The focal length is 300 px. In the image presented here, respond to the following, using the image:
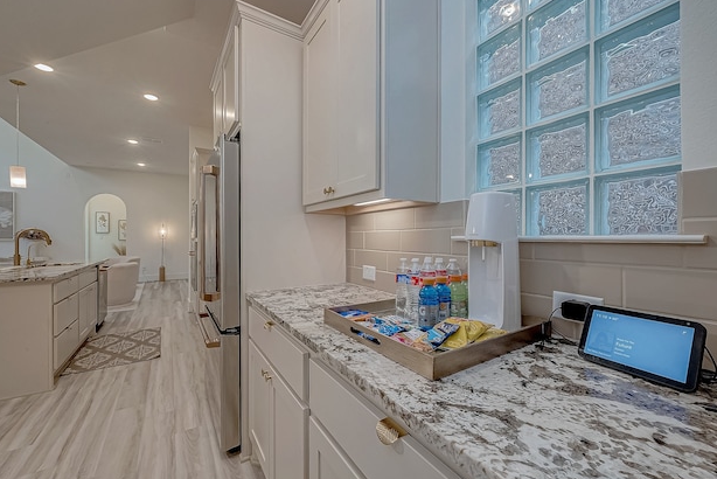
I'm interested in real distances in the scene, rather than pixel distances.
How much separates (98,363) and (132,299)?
283 cm

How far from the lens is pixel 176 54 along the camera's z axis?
273 centimetres

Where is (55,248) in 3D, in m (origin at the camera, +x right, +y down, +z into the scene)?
(-6.91, 0.19, 6.80)

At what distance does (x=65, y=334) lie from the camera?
103 inches

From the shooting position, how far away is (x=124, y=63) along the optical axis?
2903 mm

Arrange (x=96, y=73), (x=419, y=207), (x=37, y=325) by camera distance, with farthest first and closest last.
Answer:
(x=96, y=73)
(x=37, y=325)
(x=419, y=207)

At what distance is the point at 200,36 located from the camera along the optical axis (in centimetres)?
246

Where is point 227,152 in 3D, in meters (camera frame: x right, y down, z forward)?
(-0.68, -0.45, 1.54)

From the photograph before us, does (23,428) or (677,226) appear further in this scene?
(23,428)

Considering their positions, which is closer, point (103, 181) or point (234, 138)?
point (234, 138)

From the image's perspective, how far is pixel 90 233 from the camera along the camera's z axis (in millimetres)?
7850

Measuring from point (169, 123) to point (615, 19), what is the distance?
514 centimetres

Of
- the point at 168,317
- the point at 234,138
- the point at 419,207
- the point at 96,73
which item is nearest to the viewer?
the point at 419,207

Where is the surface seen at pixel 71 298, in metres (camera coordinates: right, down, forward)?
(-2.65, 0.54, 2.76)

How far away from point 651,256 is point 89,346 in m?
4.47

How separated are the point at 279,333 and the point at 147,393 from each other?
195 cm

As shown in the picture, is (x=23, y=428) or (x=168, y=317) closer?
(x=23, y=428)

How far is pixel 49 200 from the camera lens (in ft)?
22.2

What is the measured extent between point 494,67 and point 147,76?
3.55 meters

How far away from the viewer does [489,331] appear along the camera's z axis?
82 centimetres

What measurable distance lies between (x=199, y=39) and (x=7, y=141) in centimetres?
728

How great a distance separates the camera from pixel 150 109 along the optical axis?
156 inches

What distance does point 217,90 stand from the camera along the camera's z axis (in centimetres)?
235
